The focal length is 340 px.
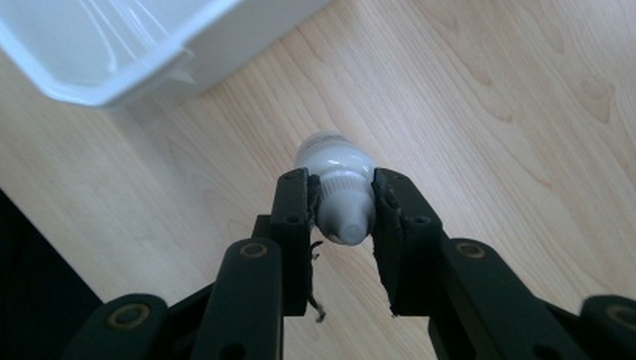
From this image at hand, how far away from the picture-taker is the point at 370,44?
0.248 metres

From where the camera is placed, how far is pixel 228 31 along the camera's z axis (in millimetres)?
152

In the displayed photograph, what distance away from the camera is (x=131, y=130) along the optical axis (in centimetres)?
25.2

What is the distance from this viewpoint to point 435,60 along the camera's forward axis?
251 millimetres

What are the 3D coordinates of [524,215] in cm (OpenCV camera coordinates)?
(16.7, 2.9, 27.4)

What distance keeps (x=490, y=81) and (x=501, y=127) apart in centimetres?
3.6

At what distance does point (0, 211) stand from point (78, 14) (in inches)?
10.36

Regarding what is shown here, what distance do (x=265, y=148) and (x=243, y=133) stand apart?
0.79 inches

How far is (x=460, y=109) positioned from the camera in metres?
0.258

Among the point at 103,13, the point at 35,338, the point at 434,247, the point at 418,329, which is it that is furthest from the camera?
the point at 35,338

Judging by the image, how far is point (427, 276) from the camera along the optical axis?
0.264 ft

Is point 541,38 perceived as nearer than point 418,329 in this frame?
Yes

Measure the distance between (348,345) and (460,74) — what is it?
0.237 m

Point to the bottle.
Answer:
(339, 186)

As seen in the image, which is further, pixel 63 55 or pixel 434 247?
pixel 63 55

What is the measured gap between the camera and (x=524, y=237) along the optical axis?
278mm

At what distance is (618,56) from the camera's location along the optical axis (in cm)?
25.6

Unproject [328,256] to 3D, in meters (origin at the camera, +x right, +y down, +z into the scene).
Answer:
(0.008, 0.062, 0.274)
